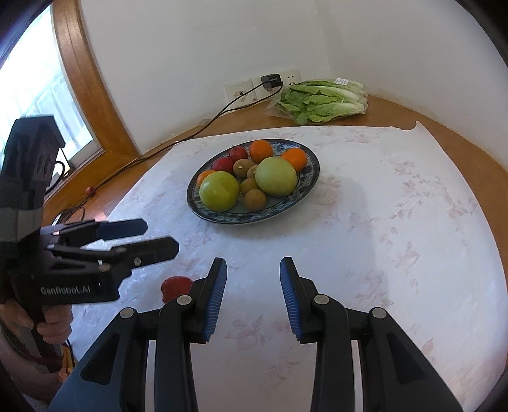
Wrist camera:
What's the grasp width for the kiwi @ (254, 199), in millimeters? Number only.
23

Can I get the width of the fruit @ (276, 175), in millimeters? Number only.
46

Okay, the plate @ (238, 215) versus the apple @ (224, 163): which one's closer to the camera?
plate

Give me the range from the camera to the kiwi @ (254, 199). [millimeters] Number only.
204

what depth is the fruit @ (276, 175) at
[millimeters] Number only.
198

